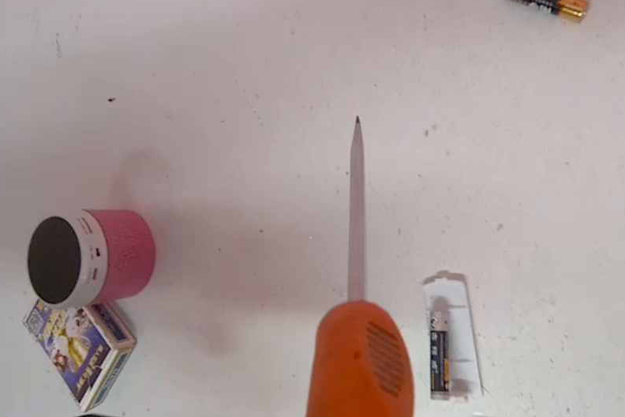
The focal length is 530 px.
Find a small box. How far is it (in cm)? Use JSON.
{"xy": [87, 339], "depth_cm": 38.5}
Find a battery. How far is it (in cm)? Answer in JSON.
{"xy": [560, 4], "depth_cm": 26.3}
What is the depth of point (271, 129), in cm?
34.4
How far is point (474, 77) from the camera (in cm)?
28.9
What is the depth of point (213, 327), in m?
0.359
